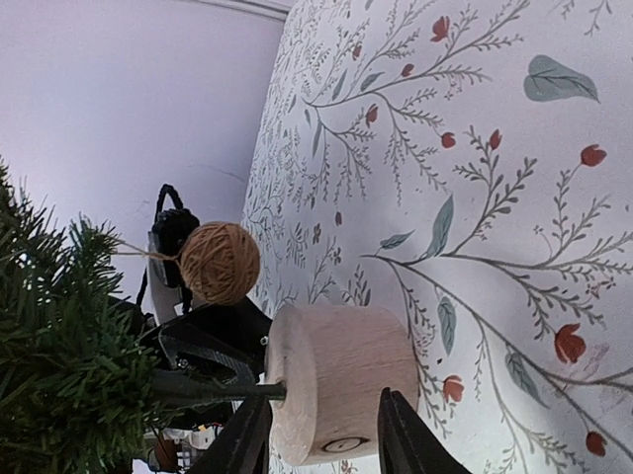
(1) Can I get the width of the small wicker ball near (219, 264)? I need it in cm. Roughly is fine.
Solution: 5
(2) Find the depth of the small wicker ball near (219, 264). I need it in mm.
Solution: 203
